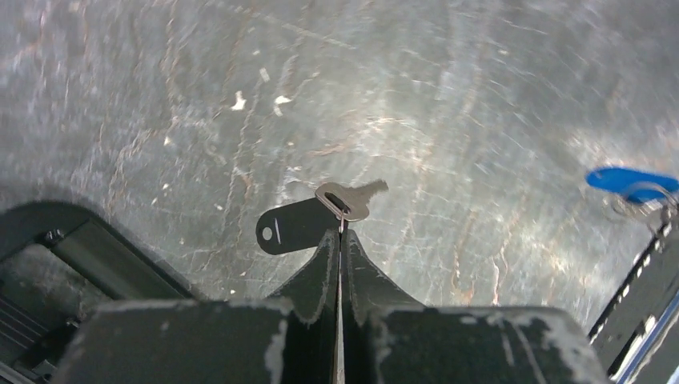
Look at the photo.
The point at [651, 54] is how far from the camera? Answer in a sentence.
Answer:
The camera is 27.2 centimeters from the point at [651, 54].
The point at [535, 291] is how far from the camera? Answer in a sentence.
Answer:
The camera is 28.4 centimeters from the point at [535, 291].
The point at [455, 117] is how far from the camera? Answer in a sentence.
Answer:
The camera is 23.9 centimeters from the point at [455, 117].
